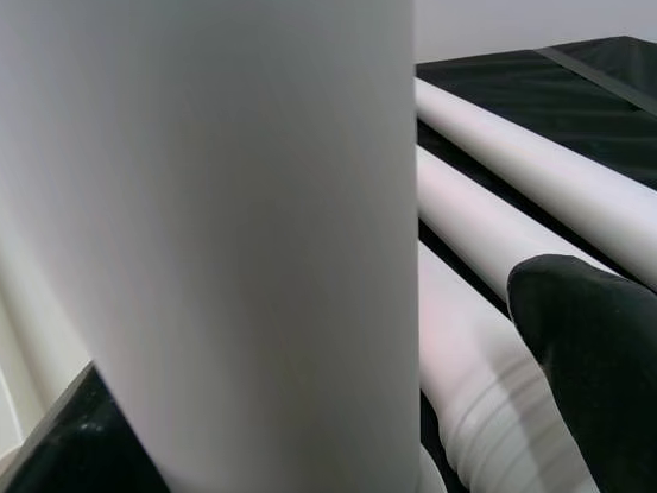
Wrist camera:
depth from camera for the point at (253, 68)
About 4.6 cm
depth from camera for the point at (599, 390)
About 6.8 cm
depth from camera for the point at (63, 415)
About 6.2 cm
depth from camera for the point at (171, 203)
About 5.0 cm
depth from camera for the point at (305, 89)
About 4.9 cm
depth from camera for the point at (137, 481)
About 6.3 cm
